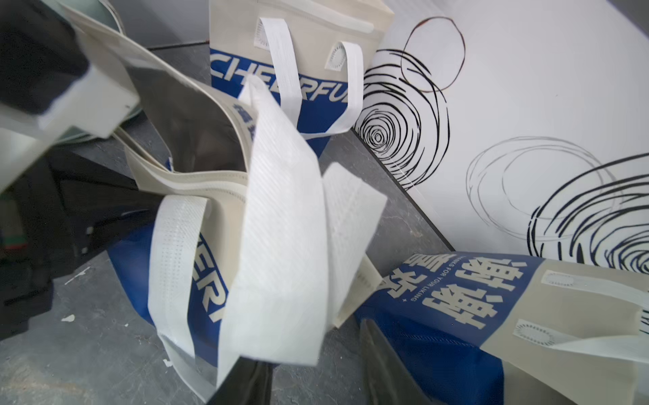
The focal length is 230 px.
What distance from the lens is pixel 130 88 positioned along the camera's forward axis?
0.10m

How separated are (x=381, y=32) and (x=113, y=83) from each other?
10.86 inches

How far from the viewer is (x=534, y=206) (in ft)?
1.39

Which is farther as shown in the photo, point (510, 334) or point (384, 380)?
point (510, 334)

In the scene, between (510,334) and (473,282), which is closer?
(510,334)

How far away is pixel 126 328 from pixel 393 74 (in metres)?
0.60

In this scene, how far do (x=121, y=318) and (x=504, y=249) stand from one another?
676 millimetres

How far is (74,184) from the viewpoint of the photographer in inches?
5.02

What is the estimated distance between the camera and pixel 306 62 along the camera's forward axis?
0.27 m

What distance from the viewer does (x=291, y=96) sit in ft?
0.78

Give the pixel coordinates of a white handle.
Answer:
(281, 245)

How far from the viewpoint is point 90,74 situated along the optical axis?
87 millimetres

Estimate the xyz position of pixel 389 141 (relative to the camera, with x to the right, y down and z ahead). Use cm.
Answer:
(17.9, -14.1, 56.7)

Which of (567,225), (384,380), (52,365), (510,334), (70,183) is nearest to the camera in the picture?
(384,380)

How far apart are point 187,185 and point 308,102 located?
222 mm

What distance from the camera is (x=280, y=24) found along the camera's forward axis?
0.748 feet

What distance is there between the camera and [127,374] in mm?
254

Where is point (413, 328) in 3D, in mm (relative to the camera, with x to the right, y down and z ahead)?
(118, 145, 279)
